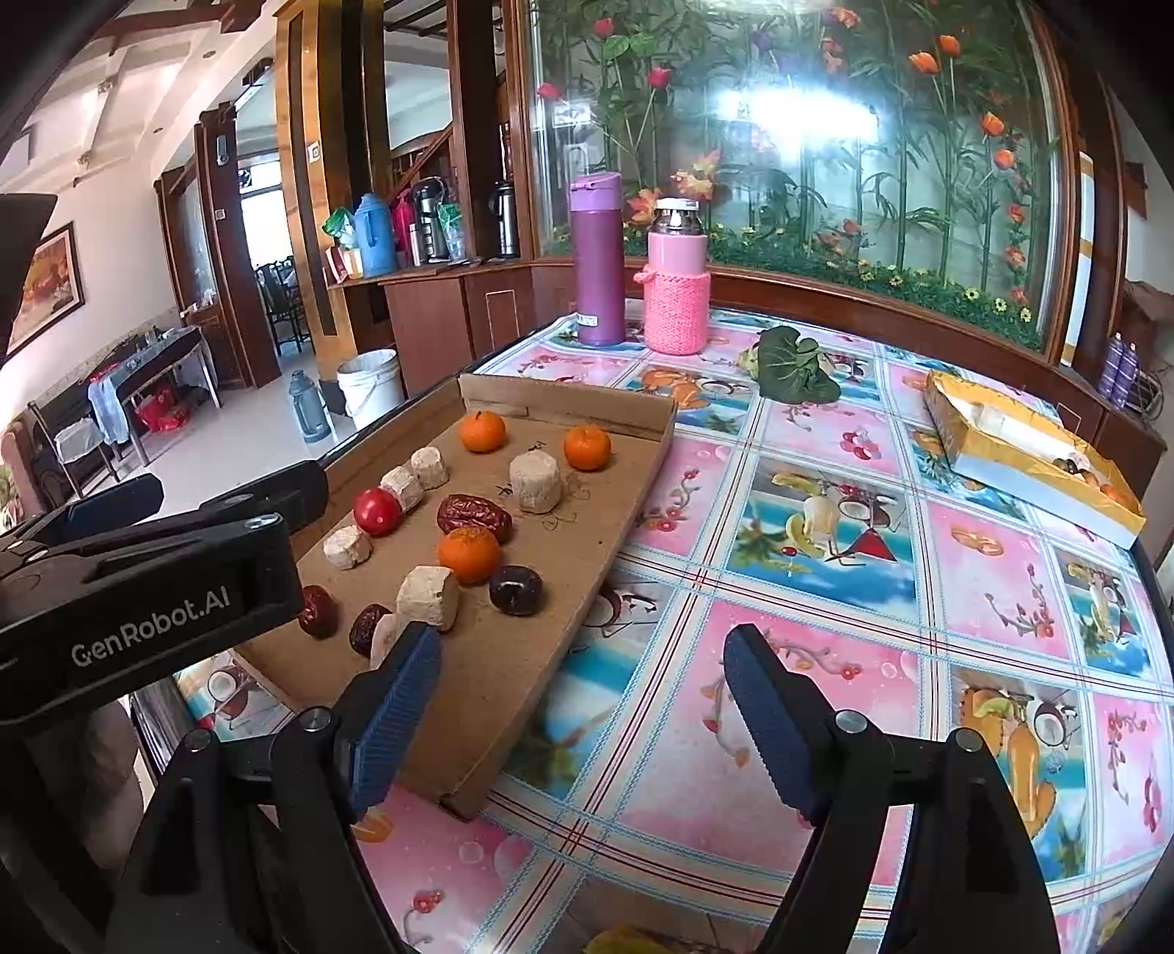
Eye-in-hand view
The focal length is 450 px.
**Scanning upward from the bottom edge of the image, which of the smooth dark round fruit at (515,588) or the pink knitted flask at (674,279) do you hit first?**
the smooth dark round fruit

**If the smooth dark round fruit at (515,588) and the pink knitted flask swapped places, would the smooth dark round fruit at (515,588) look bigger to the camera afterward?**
no

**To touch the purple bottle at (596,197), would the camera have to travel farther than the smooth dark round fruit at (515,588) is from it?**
yes

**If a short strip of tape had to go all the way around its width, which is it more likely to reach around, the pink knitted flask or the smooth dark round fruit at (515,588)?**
the smooth dark round fruit

